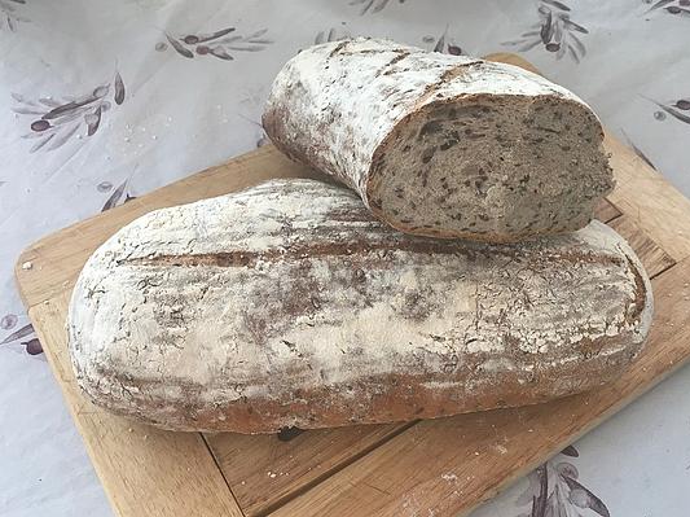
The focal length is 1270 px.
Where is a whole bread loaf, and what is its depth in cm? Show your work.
Pixel: (343, 315)
Endpoints: (69, 315), (649, 315)
Apparent size = 649 - 69 = 580 px
Physical size: about 29.0 cm
Depth = focal length * physical size / apparent size = 1270 * 29.0 / 580 = 63.5 cm
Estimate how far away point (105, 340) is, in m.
0.628
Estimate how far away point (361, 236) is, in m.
0.650
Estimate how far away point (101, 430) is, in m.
0.664
